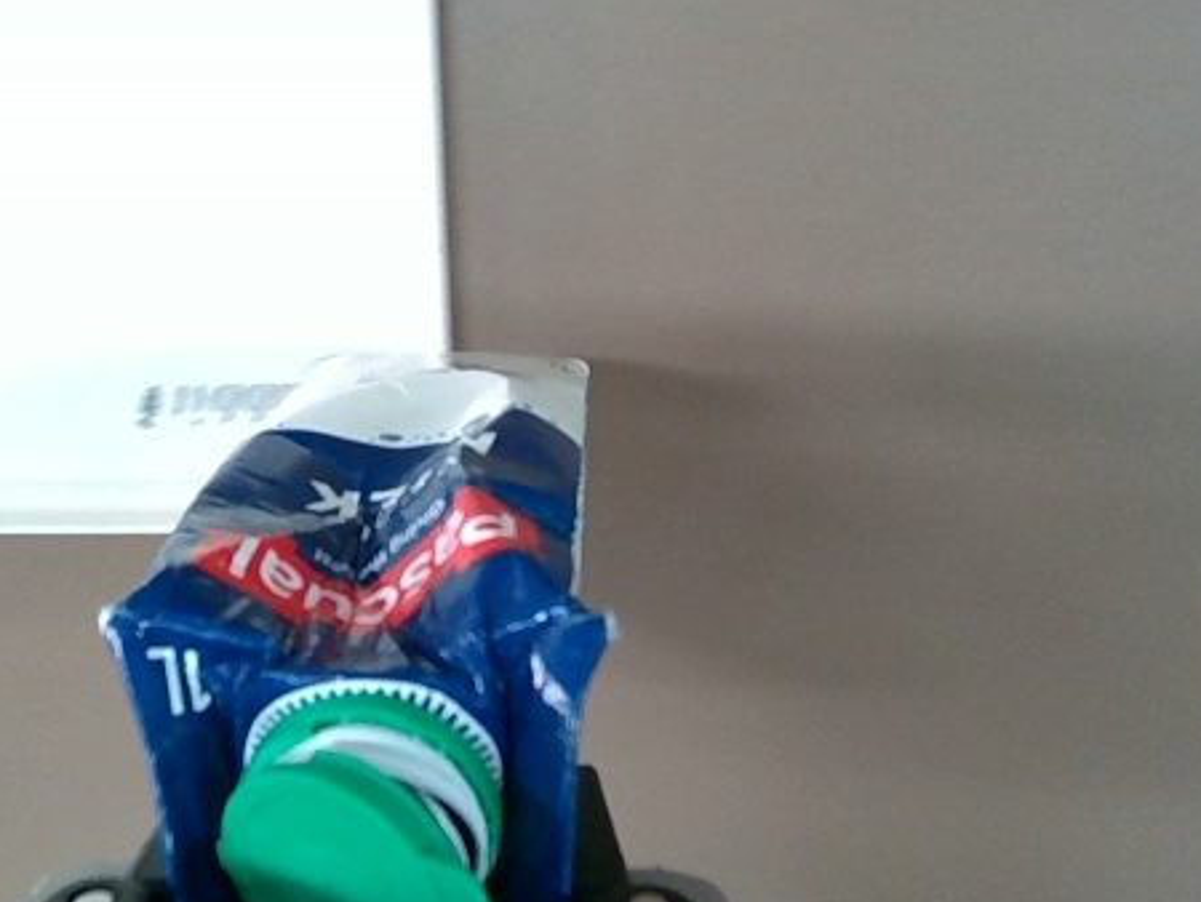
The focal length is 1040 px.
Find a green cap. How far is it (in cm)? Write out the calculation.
Position in the image: (348, 868)
Edge pixels: (220, 847), (494, 851)
Span in the image = sqrt((494 - 220)^2 + (851 - 847)^2) = 274 px
Real span: about 3.0 cm
Distance from the camera = focal length * real span / span in the image = 1040 * 3.0 / 274 = 11.4 cm
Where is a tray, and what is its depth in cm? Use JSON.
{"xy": [12, 174], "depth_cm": 35.6}
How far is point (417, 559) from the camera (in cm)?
13.5
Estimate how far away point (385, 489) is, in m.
0.158
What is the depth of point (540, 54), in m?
0.330
